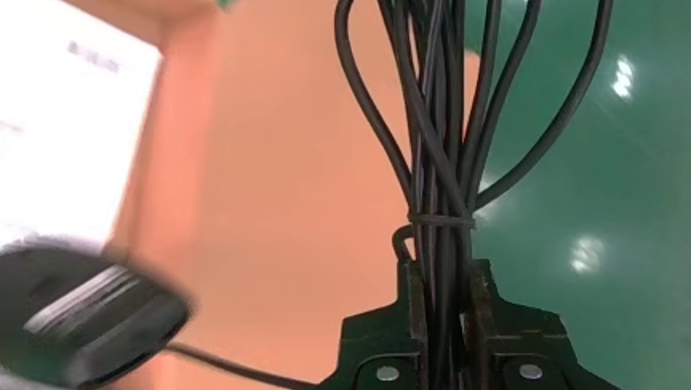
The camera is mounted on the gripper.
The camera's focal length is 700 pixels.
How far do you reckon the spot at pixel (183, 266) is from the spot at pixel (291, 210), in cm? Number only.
7.9

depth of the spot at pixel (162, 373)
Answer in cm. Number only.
39.1

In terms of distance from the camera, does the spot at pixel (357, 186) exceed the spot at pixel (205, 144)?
yes

